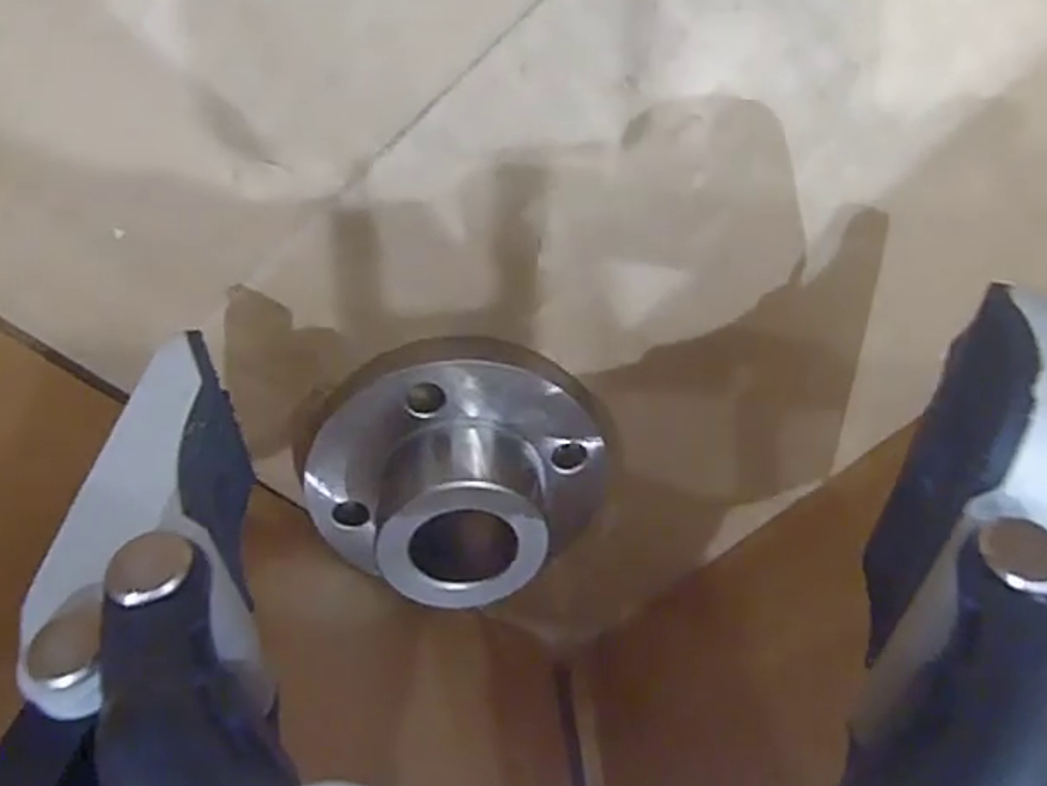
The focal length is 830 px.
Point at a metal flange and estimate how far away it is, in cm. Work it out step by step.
Location: (461, 478)
Edge pixels: (364, 367), (546, 561)
Apparent span = sqrt((546 - 364)**2 + (561 - 367)**2) = 266 px
Real span ~ 5.5 cm
Distance = focal length * real span / apparent span = 830 * 5.5 / 266 = 17.2 cm
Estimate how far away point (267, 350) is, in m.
0.164
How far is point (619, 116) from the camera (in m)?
0.146
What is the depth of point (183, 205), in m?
0.146
